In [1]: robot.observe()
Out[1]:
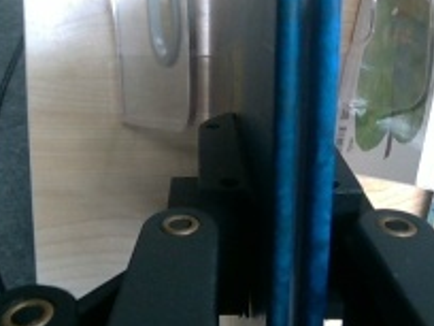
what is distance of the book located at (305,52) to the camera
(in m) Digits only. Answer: 0.067
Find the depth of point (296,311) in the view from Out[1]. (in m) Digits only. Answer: 0.074
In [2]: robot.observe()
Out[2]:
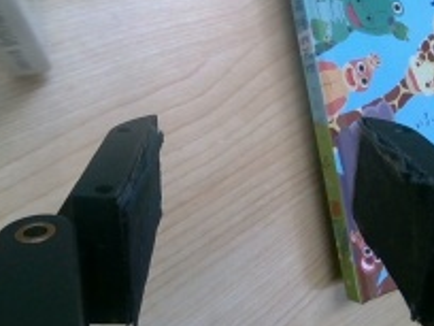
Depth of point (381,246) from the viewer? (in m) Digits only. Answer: 0.094
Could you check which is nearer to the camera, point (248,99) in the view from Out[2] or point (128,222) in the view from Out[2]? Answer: point (128,222) in the view from Out[2]
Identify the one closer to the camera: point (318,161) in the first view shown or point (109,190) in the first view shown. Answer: point (318,161) in the first view shown
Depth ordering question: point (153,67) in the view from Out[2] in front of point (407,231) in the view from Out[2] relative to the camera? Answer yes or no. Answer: No.
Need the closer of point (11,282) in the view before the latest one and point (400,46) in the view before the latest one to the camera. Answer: point (400,46) in the view before the latest one
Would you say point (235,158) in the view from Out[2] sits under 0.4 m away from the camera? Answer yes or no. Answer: Yes.
